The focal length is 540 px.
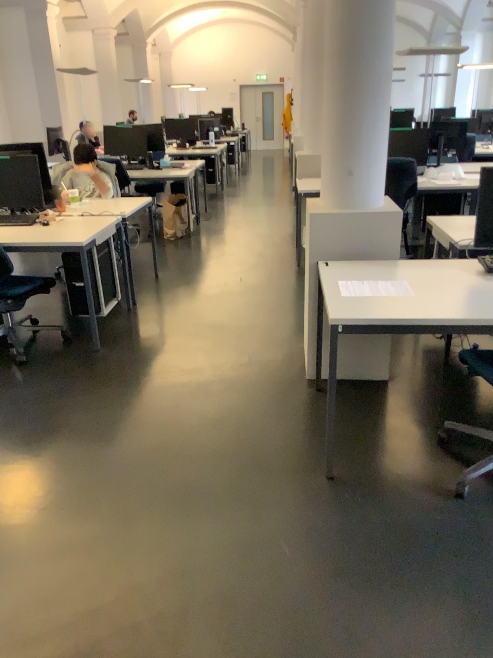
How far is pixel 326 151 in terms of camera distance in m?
2.80

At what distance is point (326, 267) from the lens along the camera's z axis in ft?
8.69

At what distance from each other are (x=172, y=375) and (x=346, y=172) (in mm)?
1522

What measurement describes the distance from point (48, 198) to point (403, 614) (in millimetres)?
3727

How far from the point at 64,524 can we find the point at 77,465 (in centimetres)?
38

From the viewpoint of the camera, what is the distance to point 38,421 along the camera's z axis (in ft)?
9.20

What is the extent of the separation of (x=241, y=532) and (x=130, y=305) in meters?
2.54

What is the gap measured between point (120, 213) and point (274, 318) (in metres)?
1.47

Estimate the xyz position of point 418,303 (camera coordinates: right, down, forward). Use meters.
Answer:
(0.70, -0.07, 2.18)

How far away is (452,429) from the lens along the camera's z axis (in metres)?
2.54

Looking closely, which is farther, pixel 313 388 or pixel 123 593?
pixel 313 388

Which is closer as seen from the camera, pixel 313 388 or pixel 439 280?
pixel 439 280

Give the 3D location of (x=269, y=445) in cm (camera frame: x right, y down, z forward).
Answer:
(11, 58, 256)

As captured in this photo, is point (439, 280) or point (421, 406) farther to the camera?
point (421, 406)

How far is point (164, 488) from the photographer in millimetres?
2275

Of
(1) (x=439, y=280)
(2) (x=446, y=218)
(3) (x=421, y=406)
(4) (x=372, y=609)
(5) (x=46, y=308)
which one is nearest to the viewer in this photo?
(4) (x=372, y=609)

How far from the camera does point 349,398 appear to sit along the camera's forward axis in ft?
9.63

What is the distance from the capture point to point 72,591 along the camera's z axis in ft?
5.88

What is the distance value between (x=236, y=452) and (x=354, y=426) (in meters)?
0.61

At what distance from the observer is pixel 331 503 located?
2.15m

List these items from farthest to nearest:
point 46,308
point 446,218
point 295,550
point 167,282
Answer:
point 167,282 > point 46,308 > point 446,218 > point 295,550

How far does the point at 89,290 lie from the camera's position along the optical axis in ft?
12.0

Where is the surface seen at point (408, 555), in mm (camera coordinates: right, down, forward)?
(569, 814, 1897)
